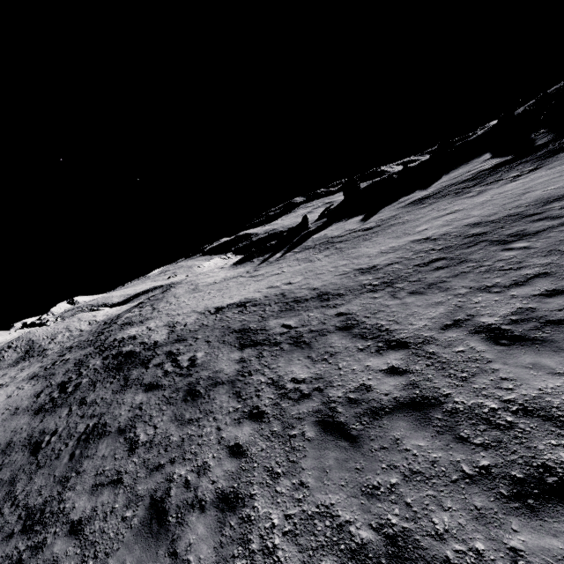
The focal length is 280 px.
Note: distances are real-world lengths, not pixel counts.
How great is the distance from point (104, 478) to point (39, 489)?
261cm

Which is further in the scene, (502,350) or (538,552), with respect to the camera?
(502,350)

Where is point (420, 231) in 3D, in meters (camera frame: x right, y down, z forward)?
(8.35, -3.05, 16.97)

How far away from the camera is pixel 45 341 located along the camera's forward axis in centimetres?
3509

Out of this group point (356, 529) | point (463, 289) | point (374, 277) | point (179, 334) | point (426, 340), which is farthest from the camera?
point (179, 334)

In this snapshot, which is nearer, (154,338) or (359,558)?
(359,558)

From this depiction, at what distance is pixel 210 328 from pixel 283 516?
11.5m

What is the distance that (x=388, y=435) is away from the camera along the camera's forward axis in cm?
515

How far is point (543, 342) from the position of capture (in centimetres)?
548

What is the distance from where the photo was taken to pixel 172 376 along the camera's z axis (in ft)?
38.2

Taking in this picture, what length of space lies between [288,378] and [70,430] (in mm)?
9137

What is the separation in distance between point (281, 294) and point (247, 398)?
8.50 m

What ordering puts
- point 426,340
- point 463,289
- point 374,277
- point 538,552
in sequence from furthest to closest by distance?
point 374,277 > point 463,289 > point 426,340 > point 538,552

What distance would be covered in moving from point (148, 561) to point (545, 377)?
7.68 meters

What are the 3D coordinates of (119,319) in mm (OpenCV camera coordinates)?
(-15955, 3675, 27672)

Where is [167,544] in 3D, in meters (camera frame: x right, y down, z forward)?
(-2.10, 4.83, 5.20)

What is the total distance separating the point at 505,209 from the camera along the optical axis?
1359 centimetres

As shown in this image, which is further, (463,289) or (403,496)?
(463,289)

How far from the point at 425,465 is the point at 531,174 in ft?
67.4

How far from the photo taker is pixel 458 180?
26.6 metres

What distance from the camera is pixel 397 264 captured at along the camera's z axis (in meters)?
13.1

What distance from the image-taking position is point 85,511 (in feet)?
22.5

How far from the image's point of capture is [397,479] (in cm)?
443
